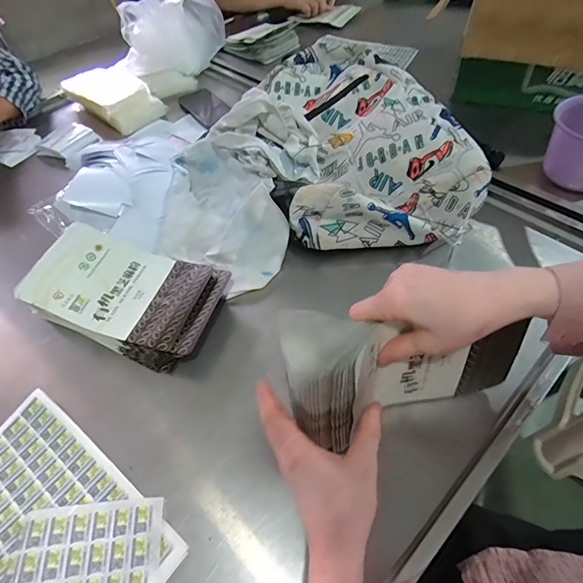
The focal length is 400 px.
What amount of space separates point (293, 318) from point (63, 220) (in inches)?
18.96

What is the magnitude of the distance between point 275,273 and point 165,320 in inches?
6.82

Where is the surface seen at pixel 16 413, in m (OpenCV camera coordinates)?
(-0.344, 0.153, 0.495)

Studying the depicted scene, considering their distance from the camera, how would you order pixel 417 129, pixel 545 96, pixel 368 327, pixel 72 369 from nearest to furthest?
pixel 368 327, pixel 72 369, pixel 417 129, pixel 545 96

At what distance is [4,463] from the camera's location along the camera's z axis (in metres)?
0.460

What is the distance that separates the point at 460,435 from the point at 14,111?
1.088 meters

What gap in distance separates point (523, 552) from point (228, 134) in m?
0.728

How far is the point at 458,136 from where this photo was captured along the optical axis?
0.593 m

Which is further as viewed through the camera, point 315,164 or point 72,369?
point 315,164

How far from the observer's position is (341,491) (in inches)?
12.42

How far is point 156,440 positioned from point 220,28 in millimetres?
975

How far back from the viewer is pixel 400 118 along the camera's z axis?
628 millimetres

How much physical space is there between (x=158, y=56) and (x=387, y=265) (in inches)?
30.85

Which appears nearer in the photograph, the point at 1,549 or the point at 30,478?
the point at 1,549

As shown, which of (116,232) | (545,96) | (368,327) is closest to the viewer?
(368,327)

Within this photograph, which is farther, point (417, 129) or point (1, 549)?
point (417, 129)

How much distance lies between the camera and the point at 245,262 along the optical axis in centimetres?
60.3

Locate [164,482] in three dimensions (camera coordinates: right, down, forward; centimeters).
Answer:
(-14.1, 21.1, 43.8)

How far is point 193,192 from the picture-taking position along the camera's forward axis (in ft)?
2.410

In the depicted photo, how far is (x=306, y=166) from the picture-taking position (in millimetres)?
698

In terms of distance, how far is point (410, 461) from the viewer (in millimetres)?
476

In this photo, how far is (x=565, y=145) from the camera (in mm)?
589

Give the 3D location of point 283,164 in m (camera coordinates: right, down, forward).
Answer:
(-0.014, -0.217, 0.677)
